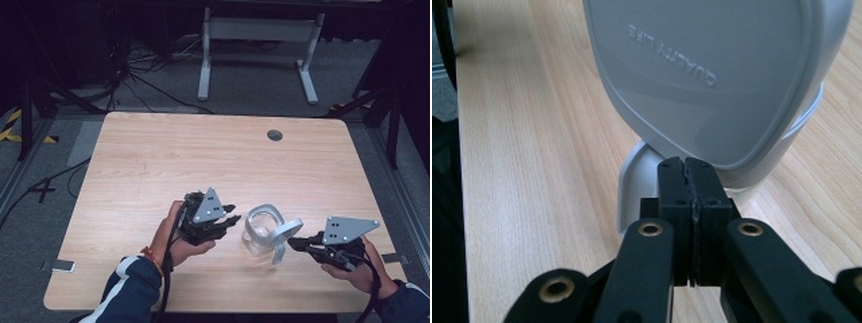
Prompt: Depth estimate for pixel <655, 200>, please. (in m)
Response: Approx. 0.097 metres

Prompt: Depth estimate for pixel <707, 166>, please. (in m)
Response: Approx. 0.096 metres

Prompt: Depth estimate for pixel <485, 125>, please. (in m)
Response: Approx. 0.250 metres

Prompt: Depth estimate for pixel <567, 164>, please. (in m)
Response: Approx. 0.232 metres

Prompt: Depth estimate for pixel <562, 92>, please. (in m)
Response: Approx. 0.278 metres

